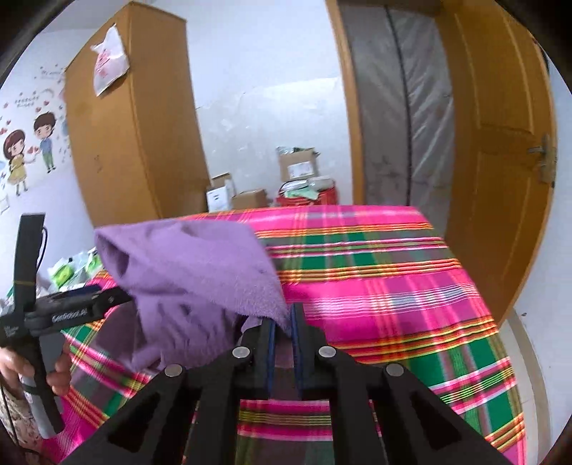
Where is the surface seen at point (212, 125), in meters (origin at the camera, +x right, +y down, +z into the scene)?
(-0.467, -0.827, 1.222)

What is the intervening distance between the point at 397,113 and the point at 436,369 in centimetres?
158.2

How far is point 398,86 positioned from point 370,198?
89.2 centimetres

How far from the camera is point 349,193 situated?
4.162 feet

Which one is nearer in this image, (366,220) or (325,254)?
(325,254)

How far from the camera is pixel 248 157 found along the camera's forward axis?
1.297 metres

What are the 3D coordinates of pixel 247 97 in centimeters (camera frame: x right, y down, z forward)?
(-21.9, -93.9, 108.4)

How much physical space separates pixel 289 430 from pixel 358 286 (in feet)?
0.639

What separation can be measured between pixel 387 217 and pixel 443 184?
4.527ft

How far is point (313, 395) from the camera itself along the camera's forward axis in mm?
65

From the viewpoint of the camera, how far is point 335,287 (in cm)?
28.0

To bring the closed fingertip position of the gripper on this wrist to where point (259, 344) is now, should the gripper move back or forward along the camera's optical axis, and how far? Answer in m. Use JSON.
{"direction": "back", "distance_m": 0.043}

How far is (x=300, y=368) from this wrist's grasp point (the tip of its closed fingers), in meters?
0.058

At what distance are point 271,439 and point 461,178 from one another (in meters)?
1.740

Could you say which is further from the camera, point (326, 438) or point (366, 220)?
point (366, 220)

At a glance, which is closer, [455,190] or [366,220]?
[366,220]

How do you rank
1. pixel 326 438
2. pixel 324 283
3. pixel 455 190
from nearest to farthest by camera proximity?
pixel 326 438
pixel 324 283
pixel 455 190

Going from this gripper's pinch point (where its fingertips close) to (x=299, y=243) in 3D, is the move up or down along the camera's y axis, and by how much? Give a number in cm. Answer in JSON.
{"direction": "up", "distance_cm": 5.2}

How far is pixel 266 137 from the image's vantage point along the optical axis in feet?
3.962

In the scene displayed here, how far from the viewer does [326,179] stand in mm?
1060

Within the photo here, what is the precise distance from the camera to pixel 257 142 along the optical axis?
4.046 feet

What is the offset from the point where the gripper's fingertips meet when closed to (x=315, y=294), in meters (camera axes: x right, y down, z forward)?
(0.039, 0.018, 0.145)

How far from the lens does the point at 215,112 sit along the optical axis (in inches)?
46.01

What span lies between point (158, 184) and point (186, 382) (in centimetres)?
115.6

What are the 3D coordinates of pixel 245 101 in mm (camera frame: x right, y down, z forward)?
(-230, -918, 1099)

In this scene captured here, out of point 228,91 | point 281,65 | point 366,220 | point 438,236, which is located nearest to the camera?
point 438,236

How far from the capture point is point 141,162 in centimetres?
83.2
